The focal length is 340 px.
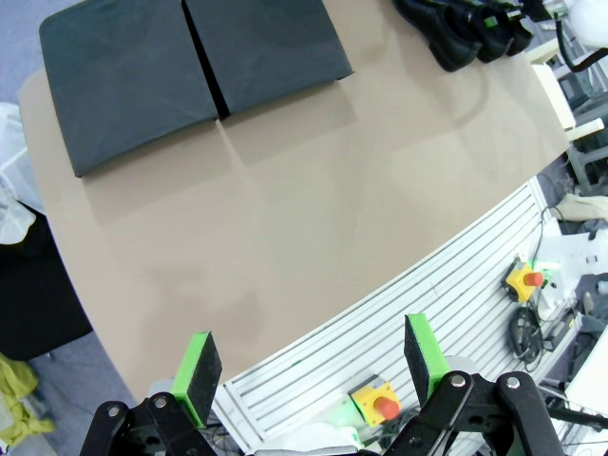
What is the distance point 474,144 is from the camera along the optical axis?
645 mm

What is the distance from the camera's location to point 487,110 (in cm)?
67.4

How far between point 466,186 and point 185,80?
0.534 metres

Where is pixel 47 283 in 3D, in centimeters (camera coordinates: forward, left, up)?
(79.8, 76.7, -14.4)

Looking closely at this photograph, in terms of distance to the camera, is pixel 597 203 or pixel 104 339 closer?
pixel 104 339

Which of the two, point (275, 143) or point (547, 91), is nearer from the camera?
point (275, 143)

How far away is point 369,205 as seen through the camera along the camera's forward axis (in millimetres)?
556

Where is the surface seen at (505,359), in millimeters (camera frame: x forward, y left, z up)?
(783, -535, -339)

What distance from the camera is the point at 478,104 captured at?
2.186 ft

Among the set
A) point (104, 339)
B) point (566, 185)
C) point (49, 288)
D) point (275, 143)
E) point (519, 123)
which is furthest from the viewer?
point (566, 185)

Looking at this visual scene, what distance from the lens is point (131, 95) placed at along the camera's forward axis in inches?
15.29

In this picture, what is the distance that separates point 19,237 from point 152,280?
29.23 inches

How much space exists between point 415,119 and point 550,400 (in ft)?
2.896

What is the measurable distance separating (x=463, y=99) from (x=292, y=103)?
38.7cm

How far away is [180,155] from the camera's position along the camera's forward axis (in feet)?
1.565

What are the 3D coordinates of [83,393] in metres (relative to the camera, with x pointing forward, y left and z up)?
(1.109, 0.940, -0.665)

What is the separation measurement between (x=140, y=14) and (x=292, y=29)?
0.229m

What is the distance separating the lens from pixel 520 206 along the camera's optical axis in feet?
2.787

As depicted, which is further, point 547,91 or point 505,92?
point 547,91

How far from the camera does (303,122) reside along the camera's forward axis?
539mm

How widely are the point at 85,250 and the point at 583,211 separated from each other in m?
2.436

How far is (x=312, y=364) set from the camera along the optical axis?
64.1 centimetres

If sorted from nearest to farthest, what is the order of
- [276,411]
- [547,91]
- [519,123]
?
[276,411] < [519,123] < [547,91]
